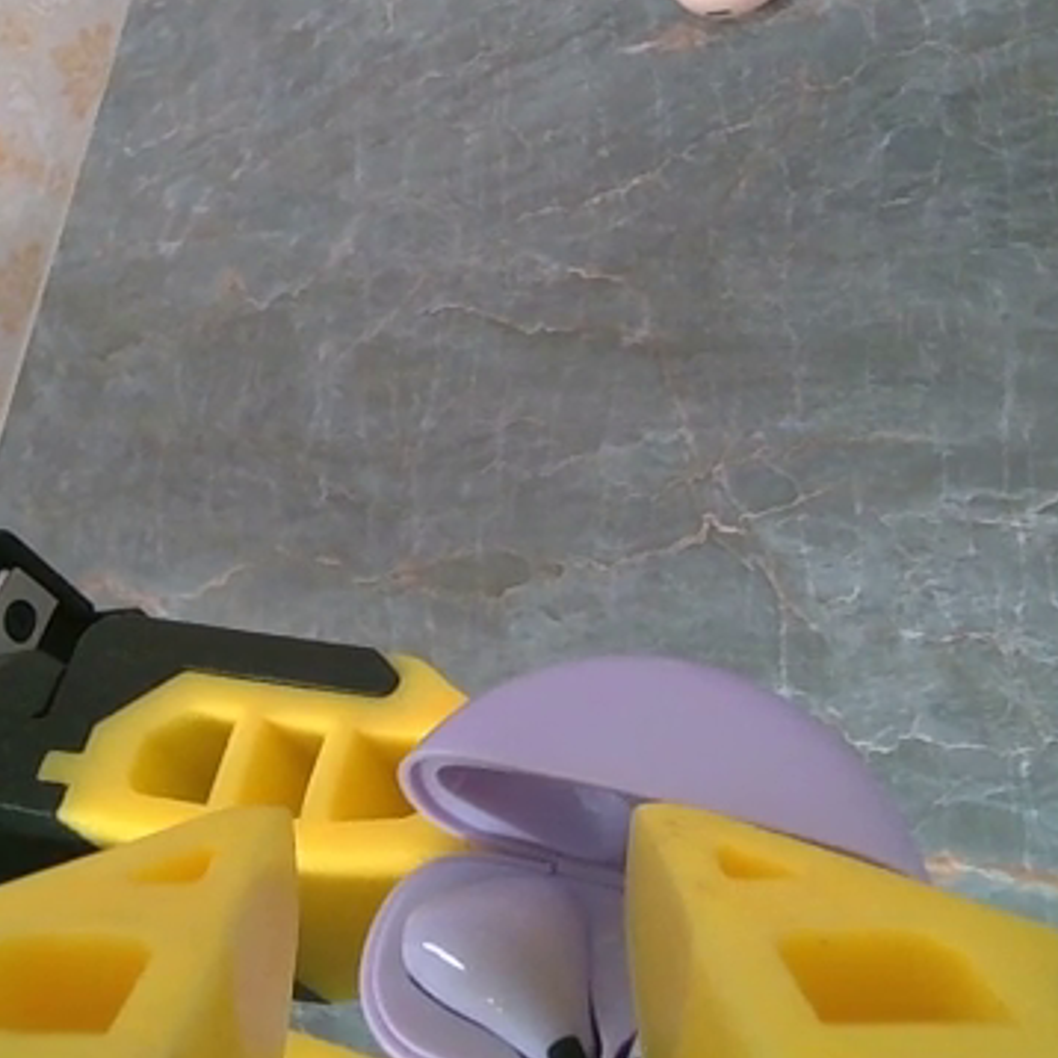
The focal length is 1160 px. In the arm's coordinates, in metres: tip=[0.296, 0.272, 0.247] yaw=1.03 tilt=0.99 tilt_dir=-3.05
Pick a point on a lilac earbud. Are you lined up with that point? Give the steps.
Lilac earbud: pixel (495, 950)
Going straight down, the gripper lands at: (582, 846)
Gap right in the picture ~ -0.005 m
Gap up in the picture ~ -0.009 m
Picture right, in the arm's axes = (cos(yaw), sin(yaw)) = (cos(1.03), sin(1.03)) = (0.515, 0.857)
Picture up, in the arm's axes = (-sin(yaw), cos(yaw)) = (-0.857, 0.515)
Move = gap right * picture right + gap up * picture up = -0.005 * (0.515, 0.857) + (-0.009) * (-0.857, 0.515) = (0.005, -0.009) m
Goal = tip + move = (0.296, 0.272) + (0.005, -0.009) = (0.301, 0.263) m
Length of the move = sqrt(0.005**2 + (-0.009)**2) = 0.010 m
Lined up (within 0.02 m)? 0.010 < 0.02, so yes
